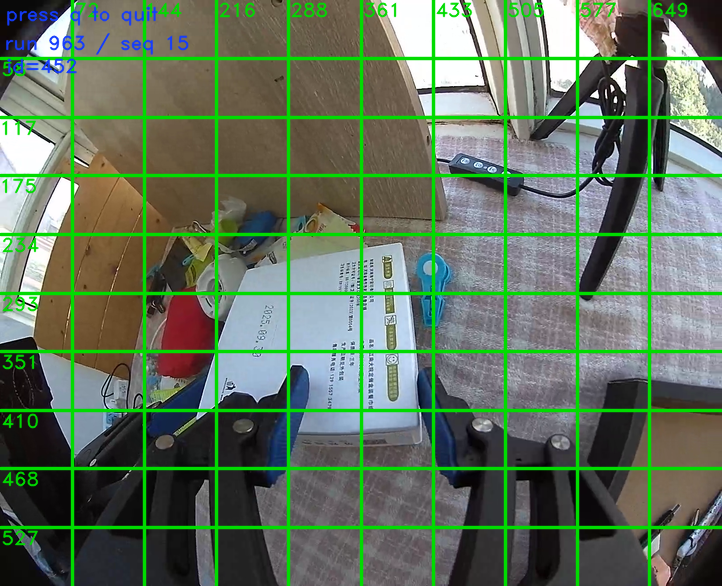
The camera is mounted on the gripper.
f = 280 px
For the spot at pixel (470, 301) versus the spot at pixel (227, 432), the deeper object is the spot at pixel (470, 301).
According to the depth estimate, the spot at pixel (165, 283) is 428 millimetres from the camera.
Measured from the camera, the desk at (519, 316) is 173 millimetres away.
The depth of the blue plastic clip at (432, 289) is 187 millimetres.
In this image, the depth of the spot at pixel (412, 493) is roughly 166 millimetres.
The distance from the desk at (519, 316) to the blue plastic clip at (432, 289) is 66 millimetres.
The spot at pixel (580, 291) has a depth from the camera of 154 millimetres.
